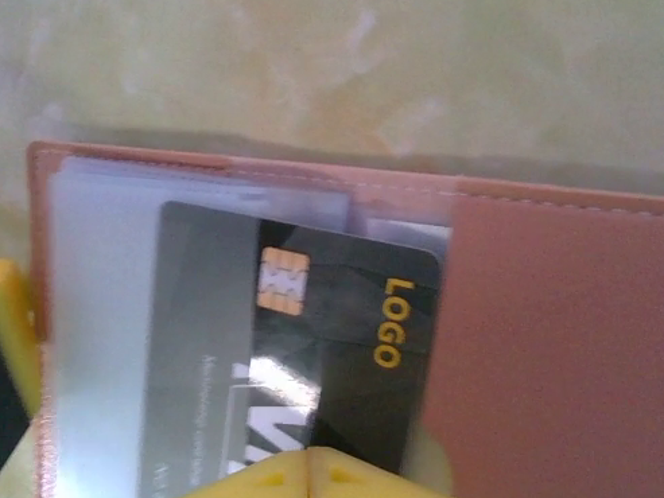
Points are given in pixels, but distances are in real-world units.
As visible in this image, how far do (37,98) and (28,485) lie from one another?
110 mm

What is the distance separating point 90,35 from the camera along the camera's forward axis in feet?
0.39

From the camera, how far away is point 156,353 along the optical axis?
108mm

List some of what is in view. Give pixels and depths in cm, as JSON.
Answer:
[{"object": "card holder", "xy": [577, 335], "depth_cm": 8.3}, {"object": "black credit card", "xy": [334, 310], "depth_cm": 9.3}]

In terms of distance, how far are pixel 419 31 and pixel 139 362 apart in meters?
0.09

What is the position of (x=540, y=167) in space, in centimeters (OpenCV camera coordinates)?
(3.3, -1.3, 8.5)

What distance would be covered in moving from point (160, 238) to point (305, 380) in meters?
0.04

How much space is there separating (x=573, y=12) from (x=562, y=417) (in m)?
0.06

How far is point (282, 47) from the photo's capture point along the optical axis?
0.10 metres

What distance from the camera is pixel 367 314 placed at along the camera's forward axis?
9.1 centimetres

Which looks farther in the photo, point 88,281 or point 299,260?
point 88,281

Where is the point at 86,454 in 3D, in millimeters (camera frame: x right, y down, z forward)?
(-60, 50, 122)

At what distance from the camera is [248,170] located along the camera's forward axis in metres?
0.10

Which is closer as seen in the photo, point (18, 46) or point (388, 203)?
point (388, 203)

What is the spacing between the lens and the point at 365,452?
9.4cm

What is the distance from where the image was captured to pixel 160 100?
0.11m

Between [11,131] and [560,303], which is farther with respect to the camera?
[11,131]

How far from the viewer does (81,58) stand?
120mm
